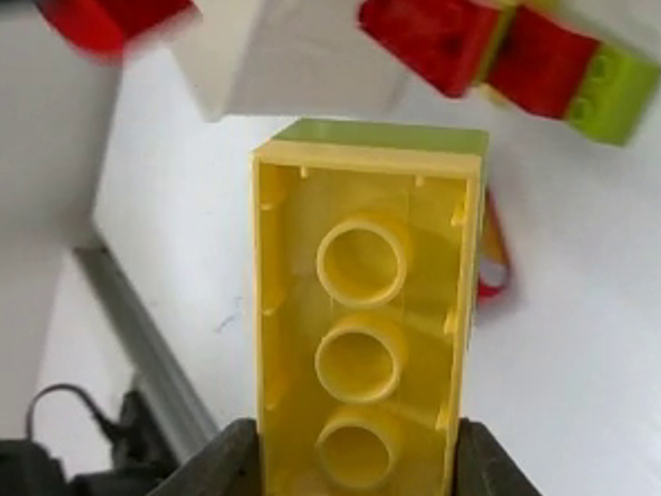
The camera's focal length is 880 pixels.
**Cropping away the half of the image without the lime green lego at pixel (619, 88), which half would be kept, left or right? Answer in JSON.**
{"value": "right"}

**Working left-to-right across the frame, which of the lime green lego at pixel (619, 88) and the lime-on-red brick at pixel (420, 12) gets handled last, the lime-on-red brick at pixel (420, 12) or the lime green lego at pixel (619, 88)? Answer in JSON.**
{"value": "the lime green lego"}

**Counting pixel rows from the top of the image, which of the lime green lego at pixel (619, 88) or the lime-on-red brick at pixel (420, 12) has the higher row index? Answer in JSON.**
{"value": "the lime green lego"}

